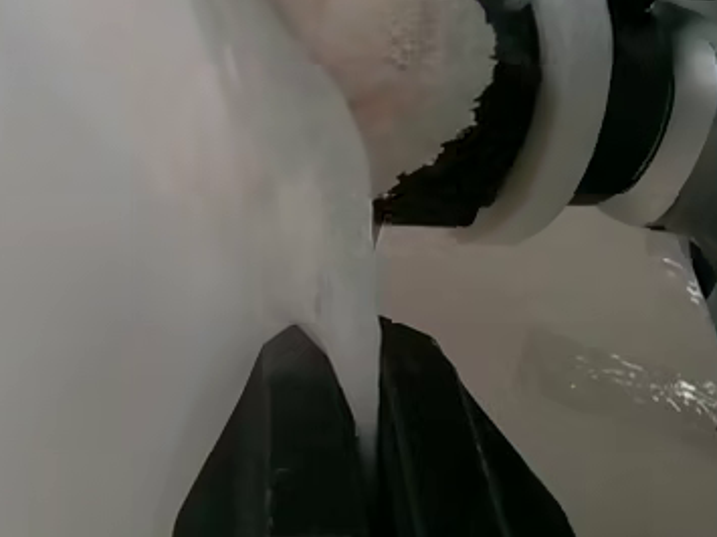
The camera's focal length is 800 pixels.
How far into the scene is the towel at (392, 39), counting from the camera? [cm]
12.3cm from the camera.
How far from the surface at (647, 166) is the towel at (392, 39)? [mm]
It's about 74mm.
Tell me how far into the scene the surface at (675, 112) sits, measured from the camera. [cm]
Maybe 16.6cm.
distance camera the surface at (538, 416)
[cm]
Its depth is about 30.7cm.
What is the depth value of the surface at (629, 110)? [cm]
It's roughly 16.0cm from the lens.
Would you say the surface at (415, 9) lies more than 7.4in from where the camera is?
No.
